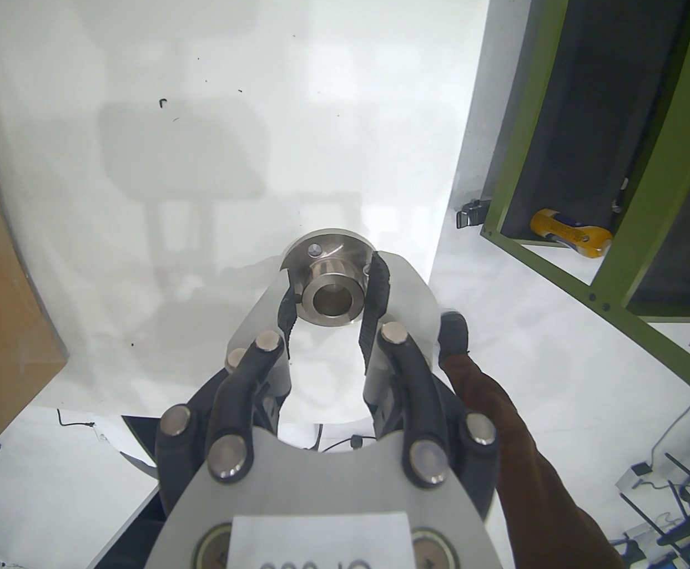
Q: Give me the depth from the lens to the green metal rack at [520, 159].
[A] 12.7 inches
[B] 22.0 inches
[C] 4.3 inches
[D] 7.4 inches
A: [B] 22.0 inches
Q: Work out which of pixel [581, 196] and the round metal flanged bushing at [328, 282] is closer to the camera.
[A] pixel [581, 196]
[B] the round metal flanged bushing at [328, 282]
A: [B] the round metal flanged bushing at [328, 282]
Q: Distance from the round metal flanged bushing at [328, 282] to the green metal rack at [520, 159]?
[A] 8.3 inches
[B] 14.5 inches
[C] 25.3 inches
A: [C] 25.3 inches
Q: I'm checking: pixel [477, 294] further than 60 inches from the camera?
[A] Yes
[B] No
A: [B] No
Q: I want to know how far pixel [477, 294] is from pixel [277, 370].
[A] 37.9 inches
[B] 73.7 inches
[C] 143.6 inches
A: [A] 37.9 inches
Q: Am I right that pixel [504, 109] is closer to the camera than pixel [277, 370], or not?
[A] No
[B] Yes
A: [A] No
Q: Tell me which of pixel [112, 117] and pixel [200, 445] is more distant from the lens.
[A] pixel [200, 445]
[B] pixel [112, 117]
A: [B] pixel [112, 117]
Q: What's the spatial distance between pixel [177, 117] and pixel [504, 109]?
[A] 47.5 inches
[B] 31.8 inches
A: [B] 31.8 inches
